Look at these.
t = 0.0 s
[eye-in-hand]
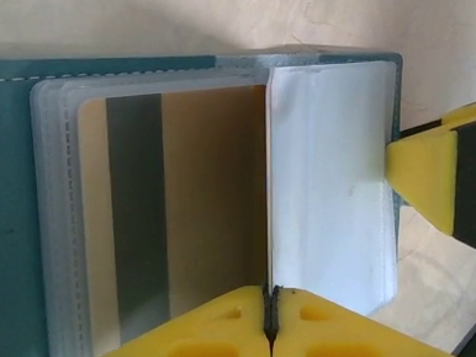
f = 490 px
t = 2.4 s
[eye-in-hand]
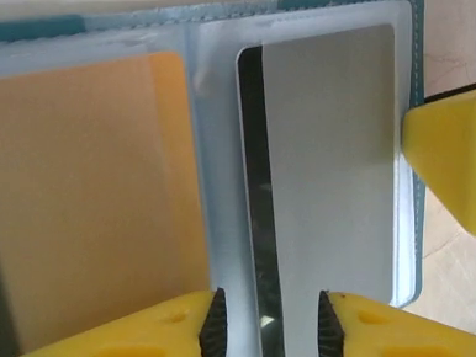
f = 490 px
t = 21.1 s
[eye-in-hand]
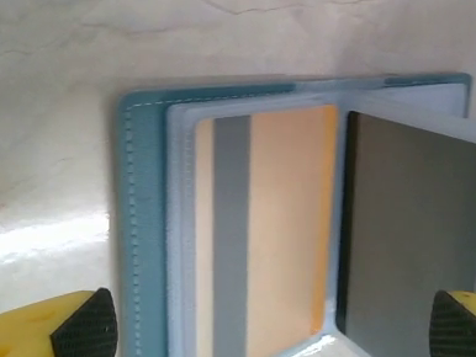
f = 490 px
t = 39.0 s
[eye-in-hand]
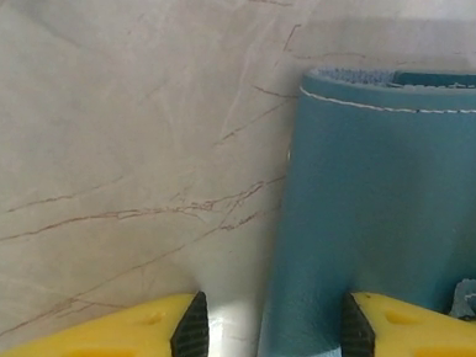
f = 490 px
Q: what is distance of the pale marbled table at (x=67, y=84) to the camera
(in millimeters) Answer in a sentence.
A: The camera's distance to the pale marbled table at (x=67, y=84) comes out to 67 mm.
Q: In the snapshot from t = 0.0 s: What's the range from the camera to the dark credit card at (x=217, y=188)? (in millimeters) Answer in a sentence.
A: The z-distance from the camera to the dark credit card at (x=217, y=188) is 114 mm.
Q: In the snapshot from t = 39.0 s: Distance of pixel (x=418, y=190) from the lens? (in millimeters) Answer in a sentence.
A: The depth at pixel (x=418, y=190) is 87 mm.
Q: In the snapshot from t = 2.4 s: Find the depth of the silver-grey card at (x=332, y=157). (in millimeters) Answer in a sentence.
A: The silver-grey card at (x=332, y=157) appears at a camera distance of 129 mm.
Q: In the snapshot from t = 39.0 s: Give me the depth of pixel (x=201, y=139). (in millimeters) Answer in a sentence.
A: Along the camera's viewing axis, pixel (x=201, y=139) is 80 mm out.
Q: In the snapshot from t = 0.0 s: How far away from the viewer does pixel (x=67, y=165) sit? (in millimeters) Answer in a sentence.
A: Pixel (x=67, y=165) lies at roughly 89 mm from the camera.
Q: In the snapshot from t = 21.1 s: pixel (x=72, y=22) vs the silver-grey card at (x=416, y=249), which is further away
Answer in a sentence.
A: Between pixel (x=72, y=22) and the silver-grey card at (x=416, y=249), the more distant from the lens is the silver-grey card at (x=416, y=249).
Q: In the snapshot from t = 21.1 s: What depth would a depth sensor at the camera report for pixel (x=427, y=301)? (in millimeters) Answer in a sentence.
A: Pixel (x=427, y=301) is at a depth of 142 mm.
